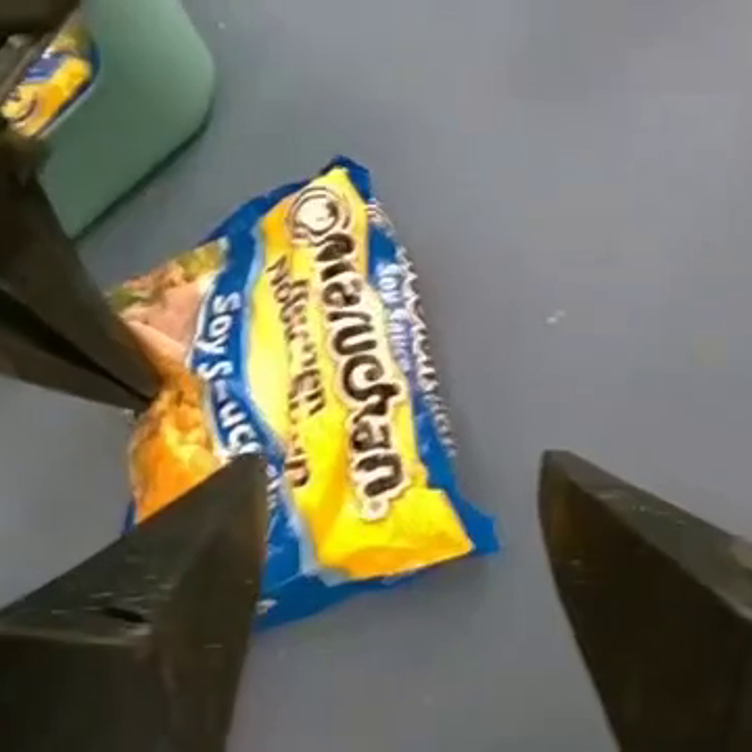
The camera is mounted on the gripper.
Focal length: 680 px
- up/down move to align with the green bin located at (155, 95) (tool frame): 64 mm up
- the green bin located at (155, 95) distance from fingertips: 221 mm
